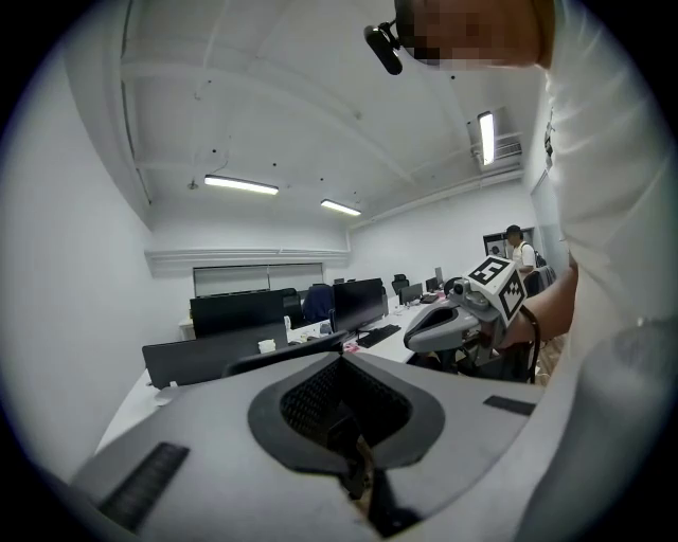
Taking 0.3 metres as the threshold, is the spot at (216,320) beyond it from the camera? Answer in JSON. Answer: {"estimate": true}
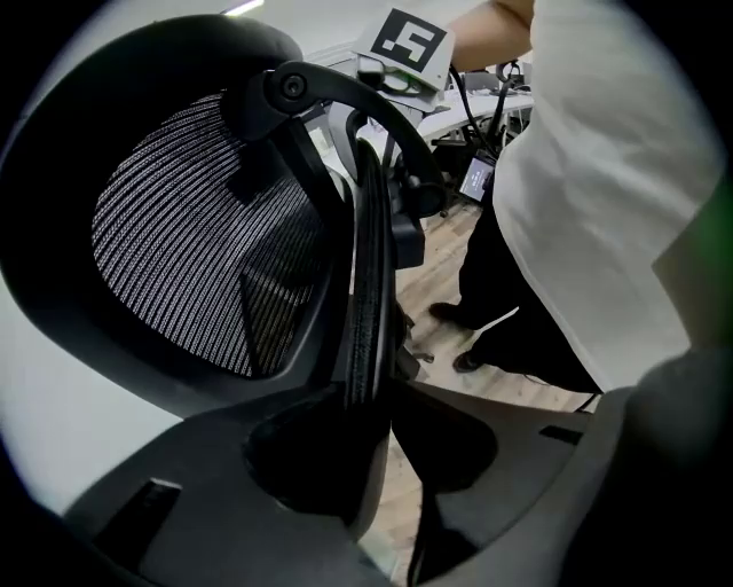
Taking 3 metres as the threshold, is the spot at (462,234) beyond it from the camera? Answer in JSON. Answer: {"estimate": false}
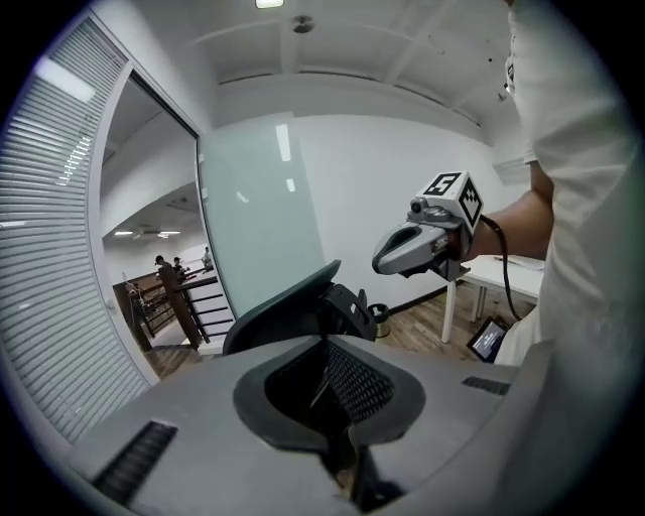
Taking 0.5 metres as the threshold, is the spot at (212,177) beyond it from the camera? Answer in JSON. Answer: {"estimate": true}
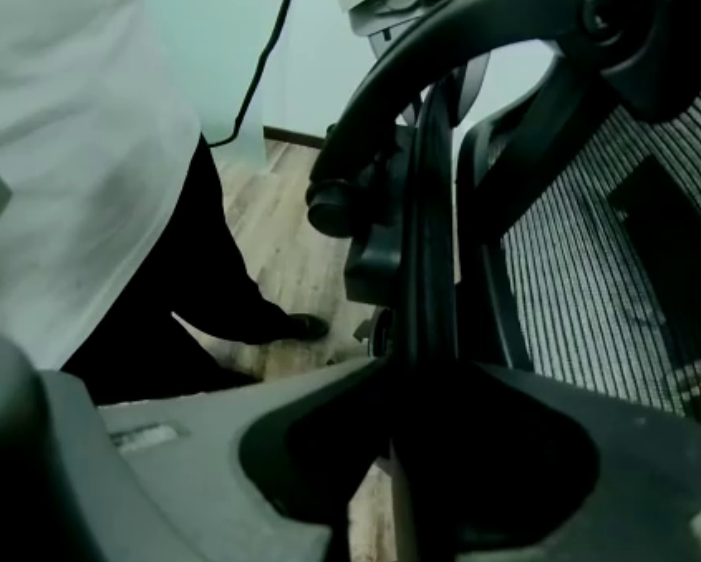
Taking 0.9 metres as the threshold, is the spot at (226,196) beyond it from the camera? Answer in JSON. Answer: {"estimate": true}
